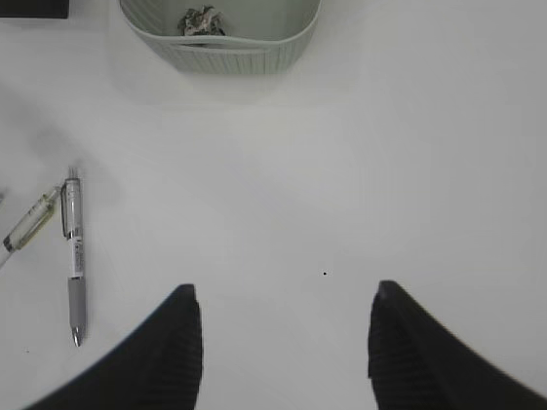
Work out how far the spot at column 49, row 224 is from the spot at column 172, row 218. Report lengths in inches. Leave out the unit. 4.1
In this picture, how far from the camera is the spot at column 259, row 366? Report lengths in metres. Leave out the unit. 0.406
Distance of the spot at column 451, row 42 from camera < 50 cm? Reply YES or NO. YES.
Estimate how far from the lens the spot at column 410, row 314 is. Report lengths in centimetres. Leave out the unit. 9.7
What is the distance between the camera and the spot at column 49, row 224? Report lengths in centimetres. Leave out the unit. 42.3
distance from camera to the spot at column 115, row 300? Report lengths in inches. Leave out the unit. 16.4
